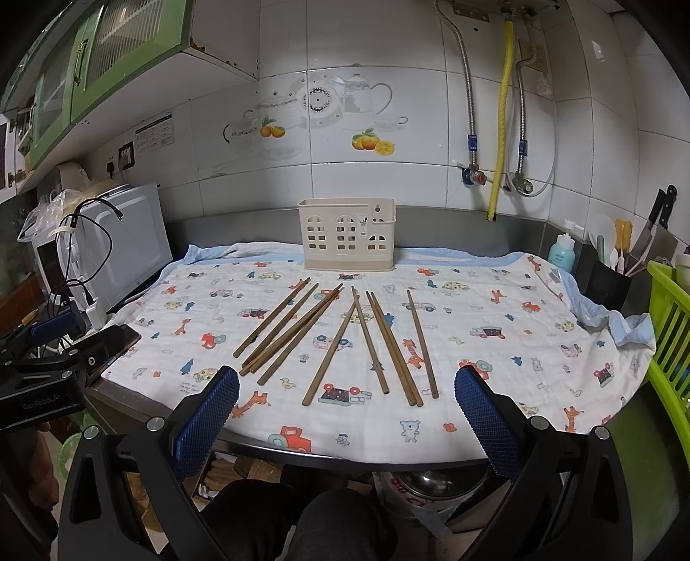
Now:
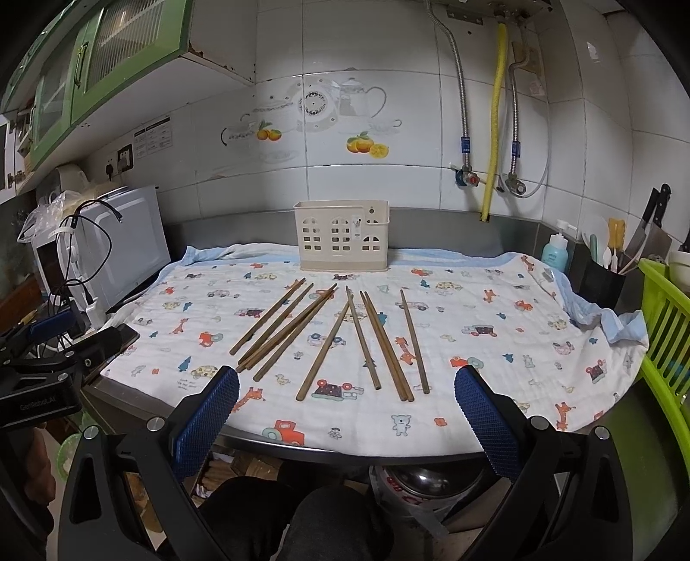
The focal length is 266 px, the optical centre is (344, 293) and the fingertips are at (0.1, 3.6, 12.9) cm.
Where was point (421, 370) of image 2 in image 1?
[429, 374]
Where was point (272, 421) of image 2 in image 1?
[278, 427]
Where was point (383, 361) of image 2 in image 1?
[391, 364]
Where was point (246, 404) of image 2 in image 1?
[250, 409]
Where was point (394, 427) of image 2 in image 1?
[403, 433]
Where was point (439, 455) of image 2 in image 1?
[448, 461]
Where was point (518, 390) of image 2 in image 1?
[526, 394]
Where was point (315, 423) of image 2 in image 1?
[322, 429]
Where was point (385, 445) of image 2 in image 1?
[393, 451]
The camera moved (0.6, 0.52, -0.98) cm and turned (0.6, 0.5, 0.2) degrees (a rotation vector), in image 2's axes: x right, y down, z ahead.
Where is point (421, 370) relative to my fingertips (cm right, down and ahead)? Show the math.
Match in image 1: (429, 374)
Lens distortion: small
With the camera's turn undone = (429, 374) rotated by (-0.6, -0.5, -0.2) degrees = (427, 377)
Parallax in y = 377 - 370 = 7 px, too small to triangulate
Depth ~ 31.2 cm
Right of the camera ~ 9.6 cm
Down from the camera ~ 9.6 cm
Offset = (right, down, depth) - fingertips = (9.6, 9.6, 31.2) - (0.1, 3.6, 12.9) = (9.5, 6.0, 18.3) cm
If I closed now, would that point be between the fingertips? no
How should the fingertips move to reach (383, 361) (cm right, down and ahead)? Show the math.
Match in image 1: (391, 364)
Lens distortion: small
With the camera's turn undone = (391, 364) rotated by (-0.6, -0.5, -0.2) degrees = (389, 367)
Parallax in x = 389 - 383 = 6 px, too small to triangulate
Depth ~ 33.3 cm
Right of the camera ~ 5.1 cm
Down from the camera ~ 8.7 cm
Offset = (right, down, depth) - fingertips = (5.1, 8.7, 33.3) - (0.1, 3.6, 12.9) = (5.0, 5.1, 20.4) cm
If I closed now, would that point be between the fingertips? no
